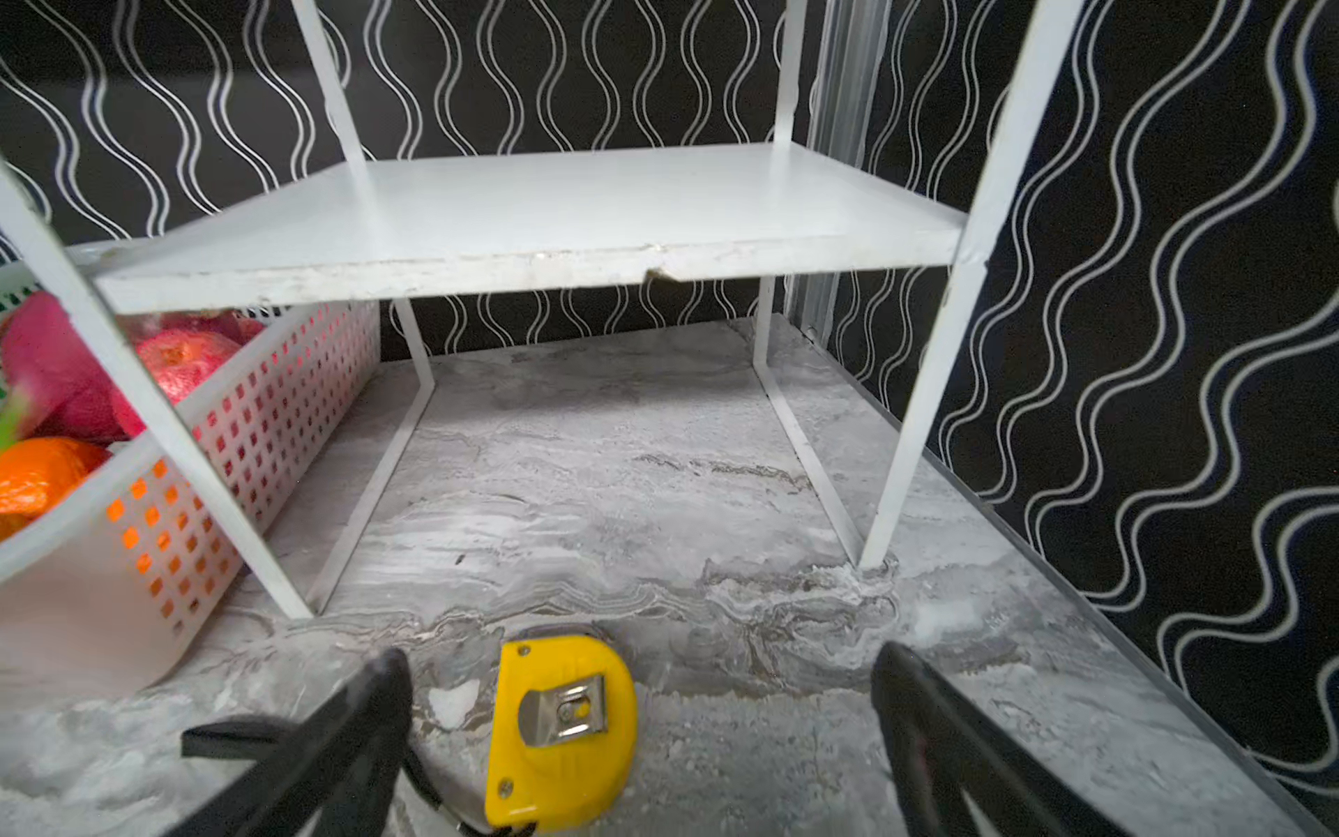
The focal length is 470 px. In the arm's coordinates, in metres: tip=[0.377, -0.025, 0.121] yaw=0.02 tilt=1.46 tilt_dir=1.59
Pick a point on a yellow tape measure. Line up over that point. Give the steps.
Yellow tape measure: pixel (558, 725)
Spot straight below the gripper: below the picture
Offset right in the picture: about -0.031 m
Offset up in the picture: about 0.032 m
Picture right, in the arm's axes = (cos(yaw), sin(yaw)) = (cos(0.02), sin(0.02)) = (1.000, 0.020)
Picture up, in the arm's axes = (-sin(yaw), cos(yaw)) = (-0.020, 1.000)
Move = offset right * picture right + offset up * picture up = -0.031 * (1.000, 0.020) + 0.032 * (-0.020, 1.000) = (-0.032, 0.031) m
New position = tip + move = (0.377, -0.025) + (-0.032, 0.031) = (0.345, 0.006) m
Distance to move = sqrt((-0.032)^2 + 0.031^2) = 0.045 m
Lined up before moving (within 0.02 m)? 0.045 >= 0.02, so no
